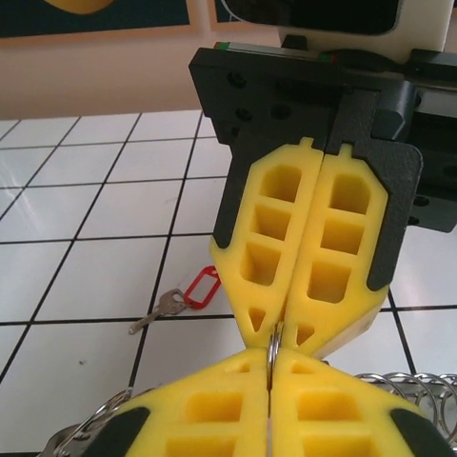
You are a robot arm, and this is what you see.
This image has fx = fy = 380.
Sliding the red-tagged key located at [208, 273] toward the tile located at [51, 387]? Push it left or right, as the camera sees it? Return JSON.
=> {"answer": "left"}
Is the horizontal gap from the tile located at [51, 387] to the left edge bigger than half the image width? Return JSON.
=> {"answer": "no"}
